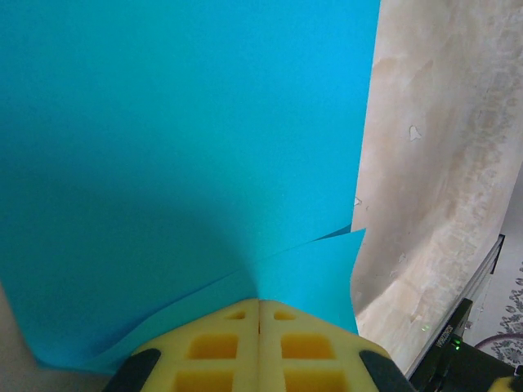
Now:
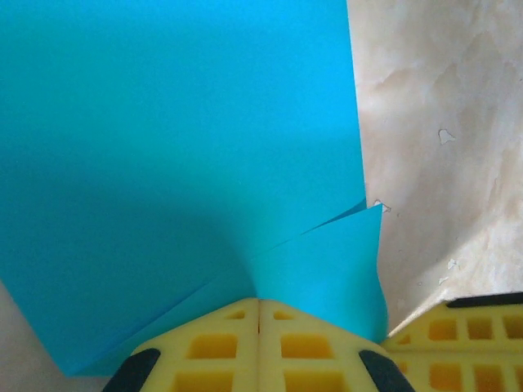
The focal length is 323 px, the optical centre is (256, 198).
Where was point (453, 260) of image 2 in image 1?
[404, 254]
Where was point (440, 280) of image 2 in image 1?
[391, 272]
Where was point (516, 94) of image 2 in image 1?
[470, 100]
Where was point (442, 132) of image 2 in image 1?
[412, 129]
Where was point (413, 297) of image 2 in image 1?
[368, 289]
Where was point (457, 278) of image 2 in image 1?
[403, 271]
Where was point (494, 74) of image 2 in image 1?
[458, 78]
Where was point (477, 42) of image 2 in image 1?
[451, 43]
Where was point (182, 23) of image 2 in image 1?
out of view
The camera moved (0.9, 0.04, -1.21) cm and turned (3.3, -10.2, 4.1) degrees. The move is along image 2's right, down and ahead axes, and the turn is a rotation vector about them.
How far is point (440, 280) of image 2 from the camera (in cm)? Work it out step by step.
Same point in image 1: (391, 272)
Lens distortion: small
Without the rotation = (391, 272) rotated by (-3.3, 10.2, -4.1) degrees = (474, 287)
Parallax in x = 474 − 440 = 34 px
Pixels from centre = 474 − 256 = 218 px
Depth = (focal length × move right − pixels from centre × move ahead) ÷ parallax = (323 × 0.9 − 218 × (-1.21)) ÷ 34 = (290.7 − (-263.78)) ÷ 34 = 554.48 ÷ 34 = 16.3 cm
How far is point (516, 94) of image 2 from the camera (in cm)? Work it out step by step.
Same point in image 1: (470, 100)
Lens distortion: small
Without the rotation = (470, 100) rotated by (-3.3, 10.2, -4.1) degrees = (551, 88)
Parallax in x = 551 − 516 = 35 px
Pixels from centre = 551 − 256 = 295 px
Depth = (focal length × move right − pixels from centre × move ahead) ÷ parallax = (323 × 0.9 − 295 × (-1.21)) ÷ 35 = (290.7 − (-356.95)) ÷ 35 = 647.65 ÷ 35 = 18.5 cm
